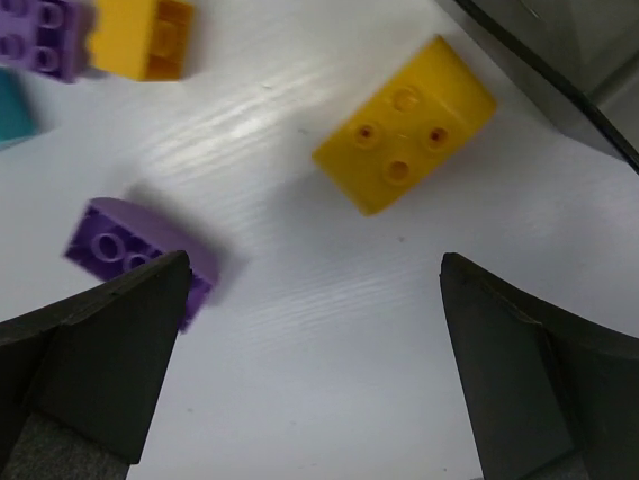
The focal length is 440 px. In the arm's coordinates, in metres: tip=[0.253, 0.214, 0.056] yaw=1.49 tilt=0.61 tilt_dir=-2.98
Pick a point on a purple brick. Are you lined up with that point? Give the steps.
Purple brick: at (17, 24)
Going straight down, the gripper lands at: (336, 219)
Offset right in the image: about -0.121 m
Offset up in the image: about 0.081 m
Image right, in the arm's axes = (cos(yaw), sin(yaw)) = (cos(1.49), sin(1.49)) = (0.081, 0.997)
Image up, in the arm's axes = (-sin(yaw), cos(yaw)) = (-0.997, 0.081)
Move = offset right * image right + offset up * image up = -0.121 * (0.081, 0.997) + 0.081 * (-0.997, 0.081) = (-0.091, -0.114) m
Goal = tip + move = (0.253, 0.214) + (-0.091, -0.114) = (0.162, 0.100) m
Length of the move = sqrt((-0.091)^2 + (-0.114)^2) = 0.146 m
Lined up (within 0.02 m)? 0.146 >= 0.02, so no
